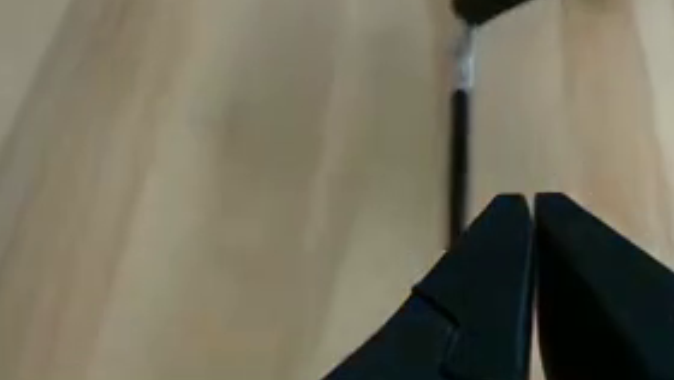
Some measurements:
(1) Estimate depth: the spot at pixel (x=410, y=196).
Solution: 23.8 centimeters
(2) Okay, the spot at pixel (x=49, y=49) versus the spot at pixel (x=619, y=34): which one's closer to the camera?
Solution: the spot at pixel (x=49, y=49)
(3) Quick one: depth of the spot at pixel (x=333, y=174)?
Solution: 23.2 centimeters
(4) Check: the spot at pixel (x=643, y=140) nearer than 20 centimeters to camera? Answer yes or no.
Solution: no
(5) How far away from the viewer does the spot at pixel (x=636, y=49) sit?
Solution: 32.7 centimeters
(6) How far is the spot at pixel (x=374, y=256) from where the picture was taken?
Solution: 22.2 centimeters
